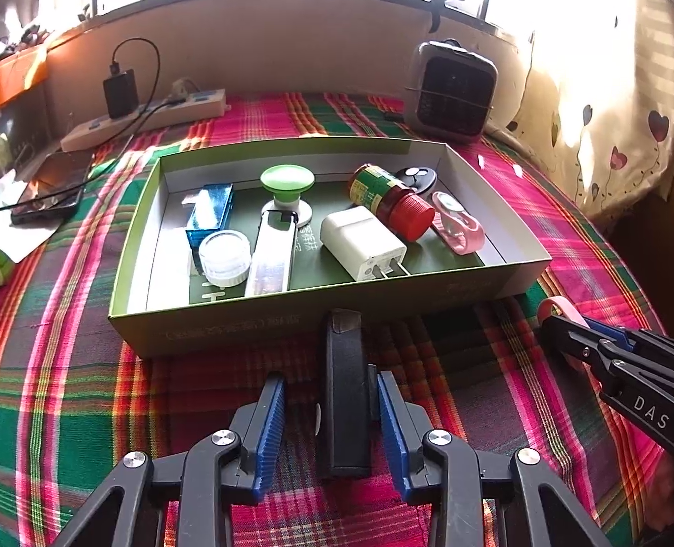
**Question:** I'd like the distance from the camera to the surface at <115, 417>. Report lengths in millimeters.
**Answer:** Estimated at 99 millimeters.

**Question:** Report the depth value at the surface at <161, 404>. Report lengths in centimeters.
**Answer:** Looks like 10.9 centimeters.

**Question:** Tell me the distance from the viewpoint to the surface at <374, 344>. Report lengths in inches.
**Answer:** Roughly 5.7 inches from the viewpoint.

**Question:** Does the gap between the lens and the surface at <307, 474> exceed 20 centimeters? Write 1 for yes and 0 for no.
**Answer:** 0

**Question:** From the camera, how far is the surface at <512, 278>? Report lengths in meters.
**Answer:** It's roughly 0.159 meters from the lens.

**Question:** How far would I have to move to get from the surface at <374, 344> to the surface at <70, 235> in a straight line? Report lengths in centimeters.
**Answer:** About 24.6 centimeters, straight-line.

